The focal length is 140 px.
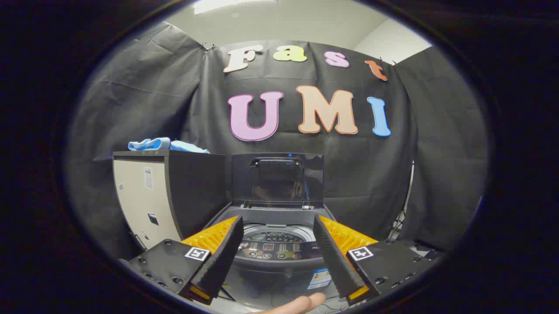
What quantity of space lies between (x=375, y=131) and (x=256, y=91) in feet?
2.465

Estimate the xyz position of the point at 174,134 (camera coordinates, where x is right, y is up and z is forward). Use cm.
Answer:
(-65.3, 19.8, 67.3)

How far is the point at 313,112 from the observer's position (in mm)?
690

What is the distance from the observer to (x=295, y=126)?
27.79 inches

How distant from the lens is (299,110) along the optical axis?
70.0 cm

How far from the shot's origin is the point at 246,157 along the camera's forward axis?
0.533 metres

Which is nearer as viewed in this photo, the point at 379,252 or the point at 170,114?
the point at 379,252

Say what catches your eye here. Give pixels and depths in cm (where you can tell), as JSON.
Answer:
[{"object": "cabinet", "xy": [168, 196], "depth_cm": 22.0}, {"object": "top-loading washing machine", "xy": [279, 257]}]

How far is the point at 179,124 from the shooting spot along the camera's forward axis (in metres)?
0.691

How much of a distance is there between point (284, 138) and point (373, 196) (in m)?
0.657

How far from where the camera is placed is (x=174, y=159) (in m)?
0.239

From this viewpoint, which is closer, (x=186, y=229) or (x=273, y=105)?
(x=186, y=229)

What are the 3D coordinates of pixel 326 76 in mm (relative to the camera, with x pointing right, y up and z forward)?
(275, 612, 702)

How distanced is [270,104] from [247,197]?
552 millimetres

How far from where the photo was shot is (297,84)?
2.293 ft

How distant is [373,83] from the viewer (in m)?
0.707

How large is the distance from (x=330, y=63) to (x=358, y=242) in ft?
3.600

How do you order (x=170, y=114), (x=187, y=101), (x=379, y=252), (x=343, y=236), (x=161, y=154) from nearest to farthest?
(x=379, y=252), (x=343, y=236), (x=161, y=154), (x=170, y=114), (x=187, y=101)
